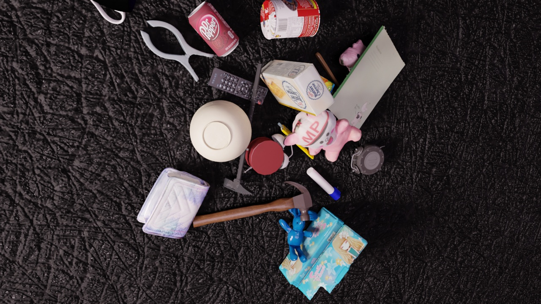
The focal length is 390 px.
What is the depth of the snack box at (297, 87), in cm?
90.0
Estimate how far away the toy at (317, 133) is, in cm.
100.6
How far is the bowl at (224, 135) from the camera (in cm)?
90.8
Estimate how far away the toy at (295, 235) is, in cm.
109.8
